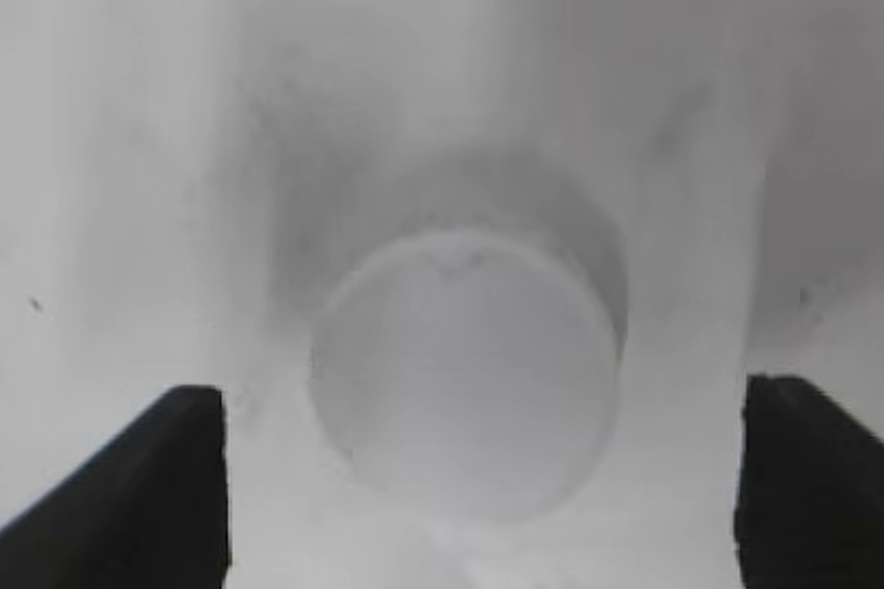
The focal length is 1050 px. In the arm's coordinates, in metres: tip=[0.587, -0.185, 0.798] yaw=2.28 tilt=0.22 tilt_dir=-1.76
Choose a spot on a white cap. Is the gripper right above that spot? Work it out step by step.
White cap: pixel (465, 370)
Going straight down, the gripper lands at: (503, 391)
Error right in the image: about -0.004 m
Error up in the image: about 0.002 m
Image right, in the arm's axes = (cos(yaw), sin(yaw)) = (cos(2.28), sin(2.28)) = (-0.651, 0.759)
Image up, in the arm's axes = (-sin(yaw), cos(yaw)) = (-0.759, -0.651)
Move = error right * image right + error up * image up = -0.004 * (-0.651, 0.759) + 0.002 * (-0.759, -0.651) = (0.001, -0.004) m
Goal = tip + move = (0.587, -0.185) + (0.001, -0.004) = (0.588, -0.189) m
Length of the move = sqrt(0.001^2 + (-0.004)^2) = 0.004 m
Lined up (within 0.02 m)? 0.004 < 0.02, so yes
